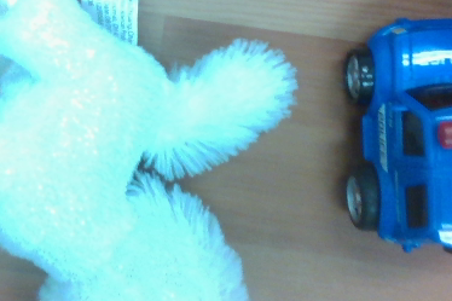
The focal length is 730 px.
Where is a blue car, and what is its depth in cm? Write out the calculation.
Pixel: (434, 135)
Edge pixels: (427, 20), (431, 241)
Apparent span = √((431 - 427)² + (241 - 20)²) = 221 px
True span ≈ 9.5 cm
Depth = focal length · true span / apparent span = 730 · 9.5 / 221 = 31.4 cm
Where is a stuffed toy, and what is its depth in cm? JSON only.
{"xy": [68, 173], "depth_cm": 27.2}
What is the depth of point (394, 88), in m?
0.311
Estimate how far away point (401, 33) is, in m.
0.315
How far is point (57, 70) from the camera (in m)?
0.269
